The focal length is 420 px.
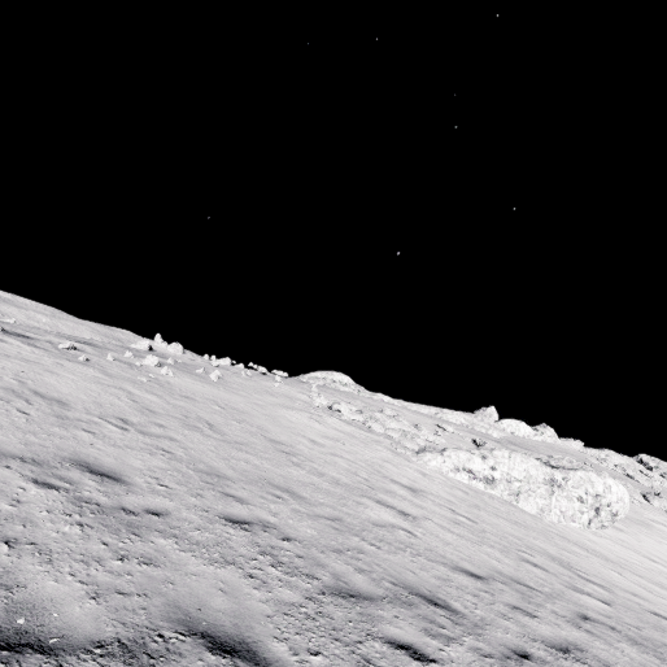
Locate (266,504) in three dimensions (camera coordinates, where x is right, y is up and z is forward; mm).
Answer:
(-1303, -3423, 8533)

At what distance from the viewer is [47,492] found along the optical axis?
5830 millimetres

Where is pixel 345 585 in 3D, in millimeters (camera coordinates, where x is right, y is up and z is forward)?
(207, -3757, 6324)

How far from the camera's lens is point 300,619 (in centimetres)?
501

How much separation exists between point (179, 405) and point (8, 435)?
22.3 feet

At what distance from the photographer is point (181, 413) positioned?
13.2 m

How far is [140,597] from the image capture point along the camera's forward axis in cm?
438

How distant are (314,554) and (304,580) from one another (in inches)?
39.5

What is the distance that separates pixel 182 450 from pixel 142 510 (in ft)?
12.1

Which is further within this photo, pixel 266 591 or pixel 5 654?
pixel 266 591

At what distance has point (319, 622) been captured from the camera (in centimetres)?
510

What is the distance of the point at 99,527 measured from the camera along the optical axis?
17.8ft

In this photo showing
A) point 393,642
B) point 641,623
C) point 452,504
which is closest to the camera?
point 393,642

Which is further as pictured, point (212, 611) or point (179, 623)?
point (212, 611)

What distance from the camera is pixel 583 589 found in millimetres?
11130

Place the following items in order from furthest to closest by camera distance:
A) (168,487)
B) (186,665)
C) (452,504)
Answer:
1. (452,504)
2. (168,487)
3. (186,665)

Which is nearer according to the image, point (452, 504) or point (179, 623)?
point (179, 623)

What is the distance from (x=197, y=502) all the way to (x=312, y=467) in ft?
18.6

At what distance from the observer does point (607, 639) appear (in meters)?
8.28

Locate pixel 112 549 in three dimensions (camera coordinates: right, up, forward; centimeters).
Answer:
(-253, -250, 504)

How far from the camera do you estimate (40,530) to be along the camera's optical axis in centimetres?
491

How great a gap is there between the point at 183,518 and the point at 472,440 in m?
24.9

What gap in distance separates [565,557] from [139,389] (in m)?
15.2
